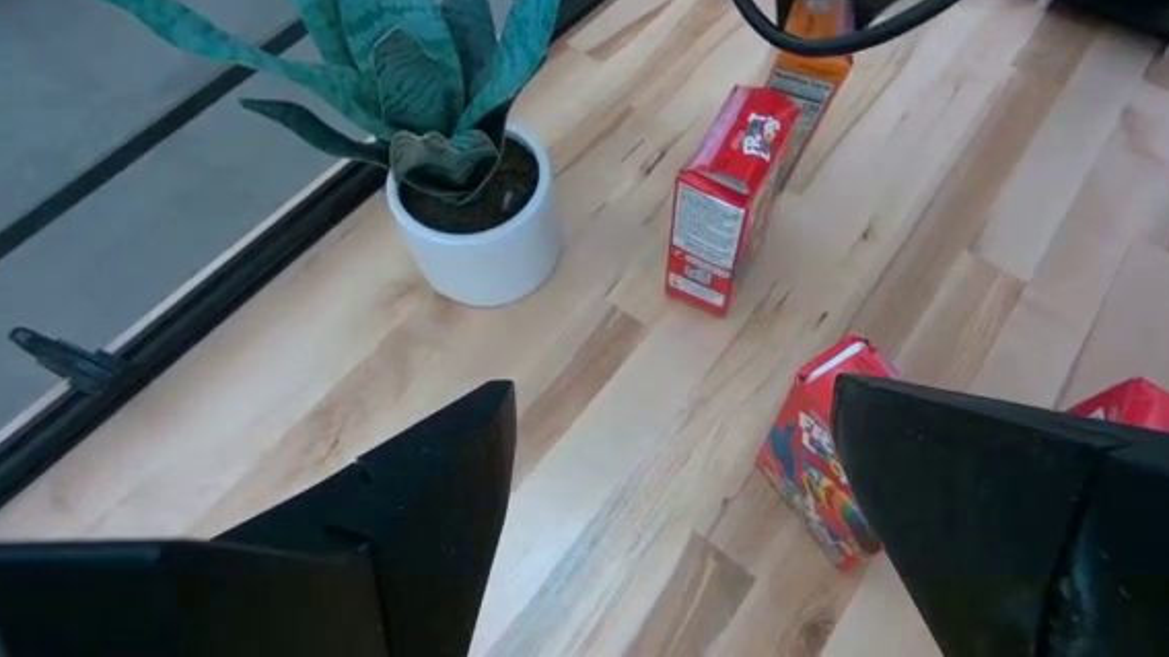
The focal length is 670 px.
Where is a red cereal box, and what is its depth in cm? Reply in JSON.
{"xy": [725, 190], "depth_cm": 33.0}
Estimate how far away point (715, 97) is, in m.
0.527
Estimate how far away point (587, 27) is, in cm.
56.8
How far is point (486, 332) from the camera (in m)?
0.424
